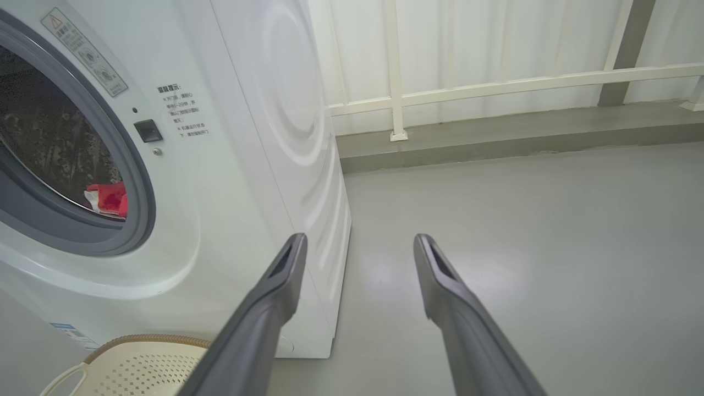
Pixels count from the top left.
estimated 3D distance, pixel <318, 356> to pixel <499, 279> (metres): 0.402
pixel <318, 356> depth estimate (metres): 0.474
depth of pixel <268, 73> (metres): 0.327
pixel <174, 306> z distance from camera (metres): 0.417
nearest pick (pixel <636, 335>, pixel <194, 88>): pixel <194, 88>
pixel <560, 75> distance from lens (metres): 0.957
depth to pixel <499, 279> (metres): 0.570
